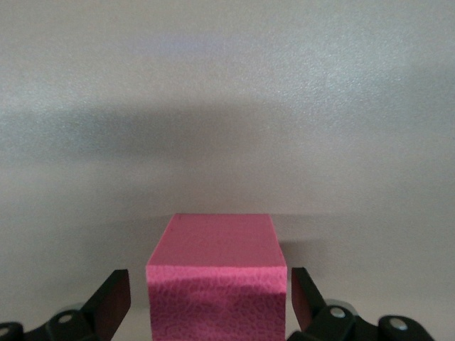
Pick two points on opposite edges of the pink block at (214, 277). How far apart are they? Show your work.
Real size ≈ 5.8 cm
Opposite edges: (146, 277), (286, 277)
Apparent size = 286 − 146 = 140 px
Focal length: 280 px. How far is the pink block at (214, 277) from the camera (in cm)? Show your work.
Depth = focal length × real size / apparent size = 280 × 5.8 / 140 = 11.6 cm
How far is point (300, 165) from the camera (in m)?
0.16
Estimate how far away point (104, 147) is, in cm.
15.9
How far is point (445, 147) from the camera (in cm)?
15.5
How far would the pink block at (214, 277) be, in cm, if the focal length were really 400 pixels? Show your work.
Depth = focal length × real size / apparent size = 400 × 5.8 / 140 = 16.6 cm
